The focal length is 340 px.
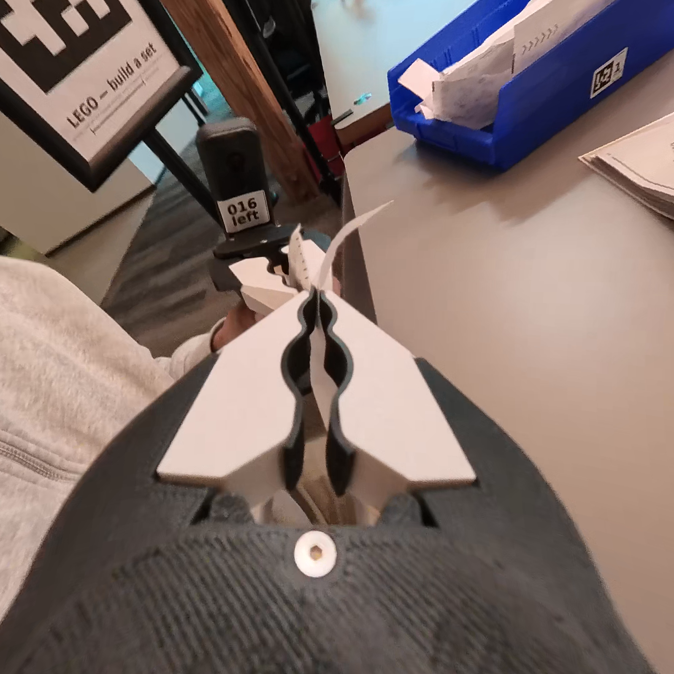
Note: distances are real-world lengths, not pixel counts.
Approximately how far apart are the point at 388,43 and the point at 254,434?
942 mm

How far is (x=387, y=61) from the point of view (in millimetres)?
668

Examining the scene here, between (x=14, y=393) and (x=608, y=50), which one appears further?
(x=608, y=50)

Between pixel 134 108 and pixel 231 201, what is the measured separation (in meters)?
0.284

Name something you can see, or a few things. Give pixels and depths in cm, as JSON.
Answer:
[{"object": "blue bin", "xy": [526, 98], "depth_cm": 34.1}, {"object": "grey sleeve", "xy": [0, 374], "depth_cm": 22.8}, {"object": "tabletop", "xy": [548, 330], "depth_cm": 28.9}]

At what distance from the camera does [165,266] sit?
7.872 ft

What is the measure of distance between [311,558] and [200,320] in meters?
1.905

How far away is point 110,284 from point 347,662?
3270 mm

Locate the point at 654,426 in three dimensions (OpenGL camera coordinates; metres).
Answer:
(0.199, -0.055, -0.231)

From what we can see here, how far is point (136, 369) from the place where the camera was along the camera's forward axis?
311 millimetres

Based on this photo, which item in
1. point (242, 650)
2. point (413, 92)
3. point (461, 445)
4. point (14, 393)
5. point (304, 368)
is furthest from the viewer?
point (413, 92)

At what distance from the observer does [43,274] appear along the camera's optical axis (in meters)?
0.310

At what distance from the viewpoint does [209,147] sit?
0.227 m

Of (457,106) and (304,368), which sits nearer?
(304,368)

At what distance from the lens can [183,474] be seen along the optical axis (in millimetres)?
64

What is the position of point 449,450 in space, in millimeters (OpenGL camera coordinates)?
(22, -23, -72)

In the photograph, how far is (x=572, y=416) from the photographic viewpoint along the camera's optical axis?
0.826 feet

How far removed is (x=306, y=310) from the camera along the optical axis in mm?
119
